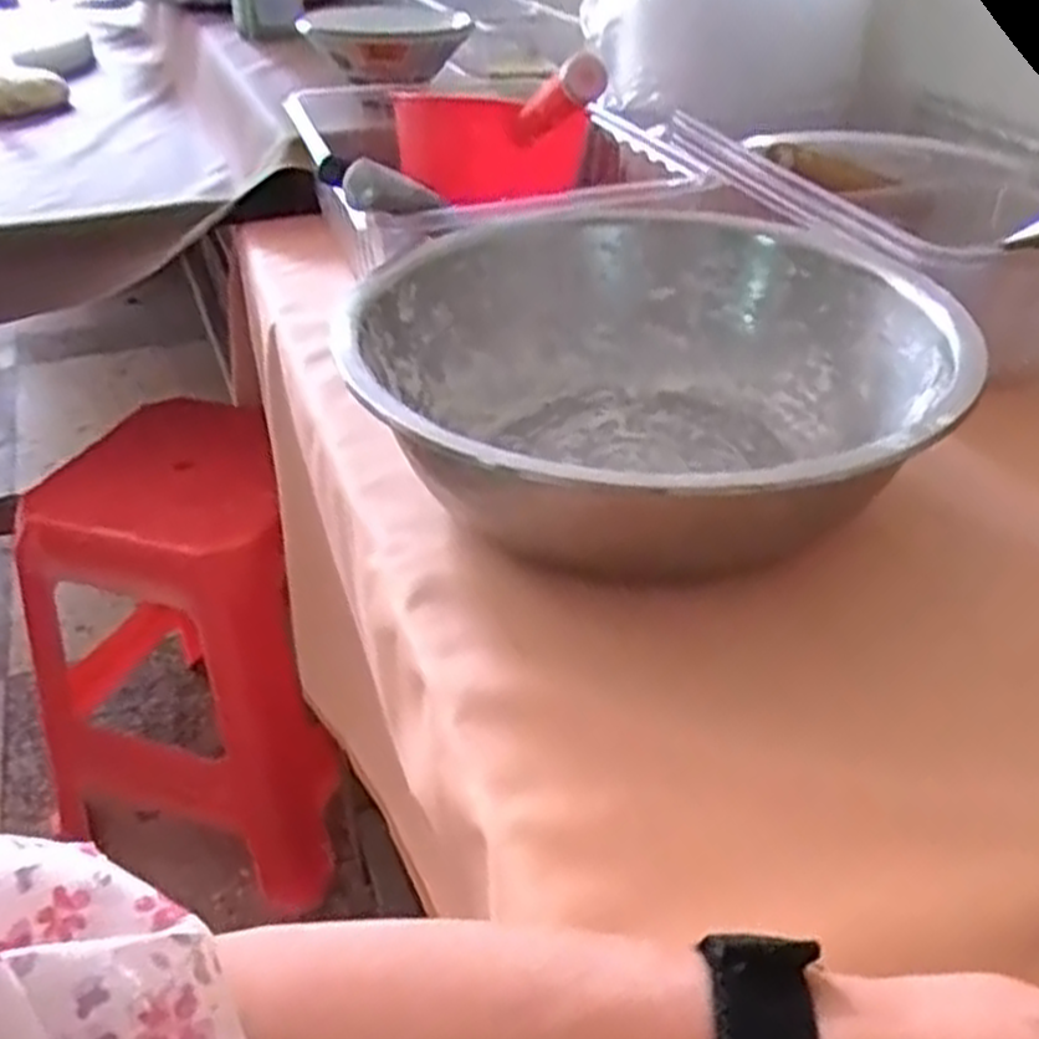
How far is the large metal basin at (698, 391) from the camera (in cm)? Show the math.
Edges: (334, 358), (987, 358)
Actual span ~ 38.3 cm
Span in pixels = 987 - 334 = 653 px
Focal length ~ 1000 px
Depth = focal length * actual span / span in pixels = 1000 * 38.3 / 653 = 58.7 cm
